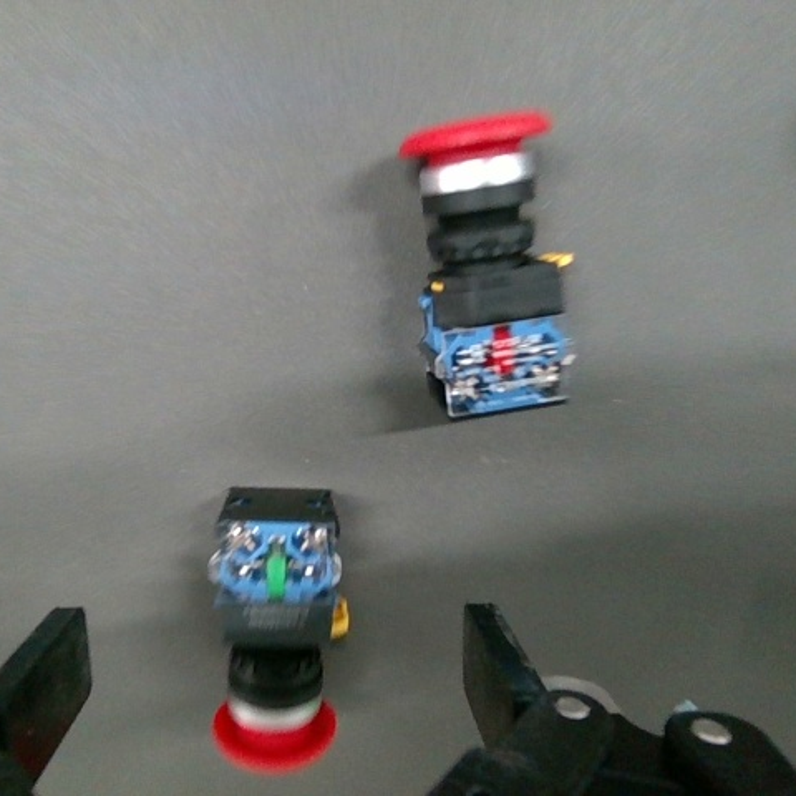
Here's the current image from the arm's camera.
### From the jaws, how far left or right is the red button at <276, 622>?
Left by 0.2 centimetres.

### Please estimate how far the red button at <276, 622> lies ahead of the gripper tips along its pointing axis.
Approx. 1.8 centimetres.

